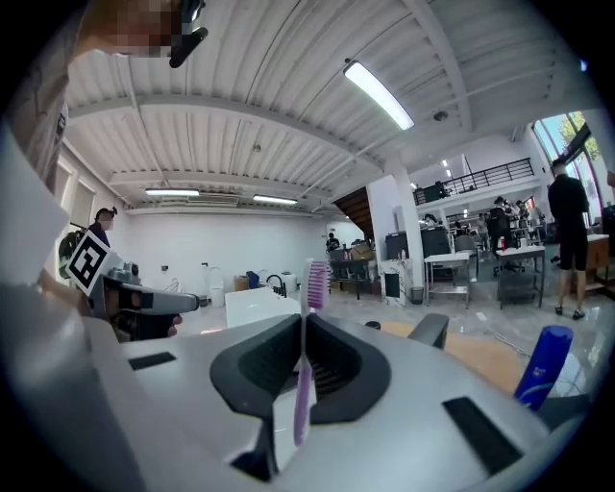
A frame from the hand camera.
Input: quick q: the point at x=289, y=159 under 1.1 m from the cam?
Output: Nope
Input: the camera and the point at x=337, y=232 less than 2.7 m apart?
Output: Nope
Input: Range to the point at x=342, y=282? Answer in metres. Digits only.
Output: 3.8
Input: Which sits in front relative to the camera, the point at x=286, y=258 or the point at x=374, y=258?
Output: point at x=374, y=258
